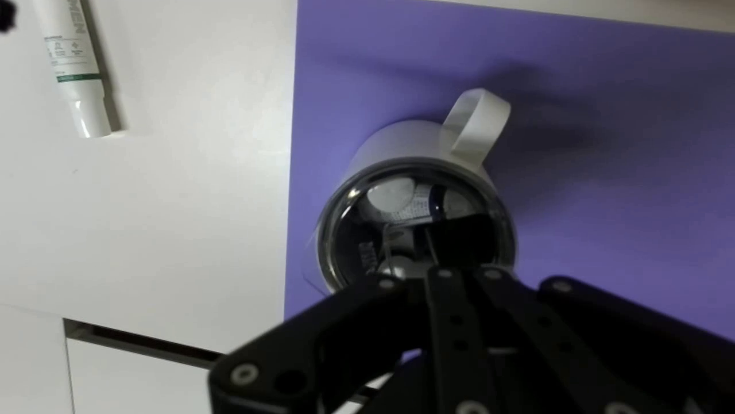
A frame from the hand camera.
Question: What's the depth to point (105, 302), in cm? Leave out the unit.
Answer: 33.5

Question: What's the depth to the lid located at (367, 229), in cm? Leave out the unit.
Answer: 18.6

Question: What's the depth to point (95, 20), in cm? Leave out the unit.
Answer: 25.7

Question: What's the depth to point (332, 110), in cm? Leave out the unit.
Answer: 25.9

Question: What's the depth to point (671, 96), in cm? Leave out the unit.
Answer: 23.7

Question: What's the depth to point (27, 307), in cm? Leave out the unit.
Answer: 34.6

